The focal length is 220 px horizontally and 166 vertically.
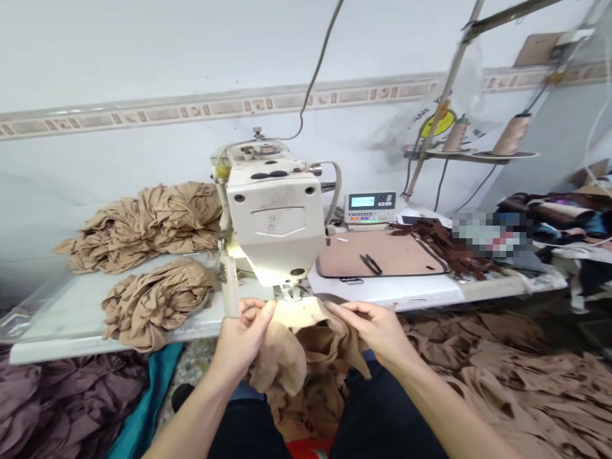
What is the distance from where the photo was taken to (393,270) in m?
0.559

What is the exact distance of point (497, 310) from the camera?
1120mm

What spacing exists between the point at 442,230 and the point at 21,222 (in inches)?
63.49

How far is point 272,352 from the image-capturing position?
1.058 ft

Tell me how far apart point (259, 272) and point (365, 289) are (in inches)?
13.97

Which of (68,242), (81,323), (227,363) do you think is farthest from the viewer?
(68,242)

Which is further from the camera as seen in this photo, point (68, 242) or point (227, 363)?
point (68, 242)

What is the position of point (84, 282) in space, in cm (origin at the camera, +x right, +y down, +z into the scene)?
(-60.7, 19.2, 52.3)

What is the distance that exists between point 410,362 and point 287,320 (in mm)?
168

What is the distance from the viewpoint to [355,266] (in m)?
0.582

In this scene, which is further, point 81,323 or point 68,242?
point 68,242

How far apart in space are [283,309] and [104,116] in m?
0.843

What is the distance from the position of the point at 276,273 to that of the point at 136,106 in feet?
2.561

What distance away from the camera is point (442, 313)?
1092 mm

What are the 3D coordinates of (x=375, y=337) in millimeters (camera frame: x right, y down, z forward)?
(94, 200, 312)

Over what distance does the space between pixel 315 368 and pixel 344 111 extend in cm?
96.3

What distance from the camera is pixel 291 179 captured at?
18.8 cm

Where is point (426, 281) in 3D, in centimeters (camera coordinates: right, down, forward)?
(27.2, 16.1, 54.4)

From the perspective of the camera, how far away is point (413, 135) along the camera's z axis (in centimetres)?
79.1

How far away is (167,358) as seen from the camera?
975mm

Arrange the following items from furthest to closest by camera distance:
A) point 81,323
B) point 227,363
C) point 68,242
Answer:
point 68,242 → point 81,323 → point 227,363

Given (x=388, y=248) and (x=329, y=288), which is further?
(x=388, y=248)

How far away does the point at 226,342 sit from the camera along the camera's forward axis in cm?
28.4
